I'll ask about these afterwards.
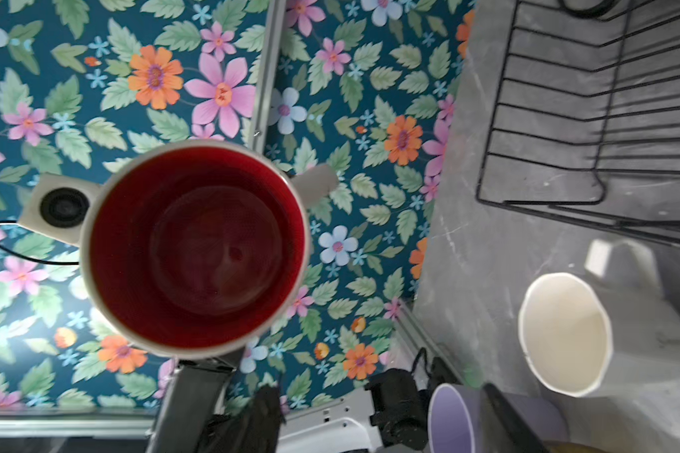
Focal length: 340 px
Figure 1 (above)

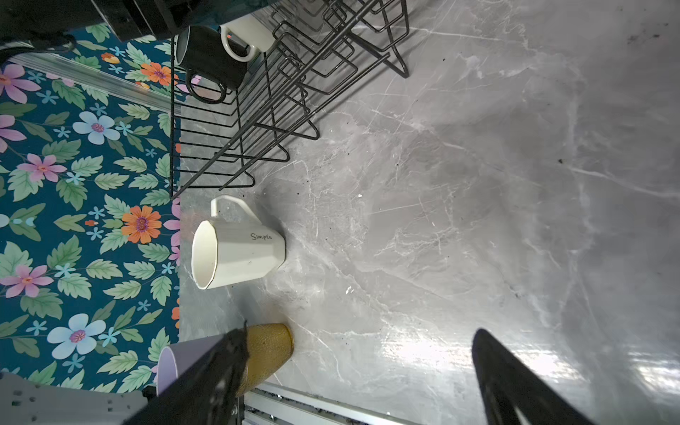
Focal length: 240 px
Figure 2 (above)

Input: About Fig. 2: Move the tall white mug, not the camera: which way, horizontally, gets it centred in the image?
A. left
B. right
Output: B. right
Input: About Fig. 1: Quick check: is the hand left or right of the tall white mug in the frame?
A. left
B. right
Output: A. left
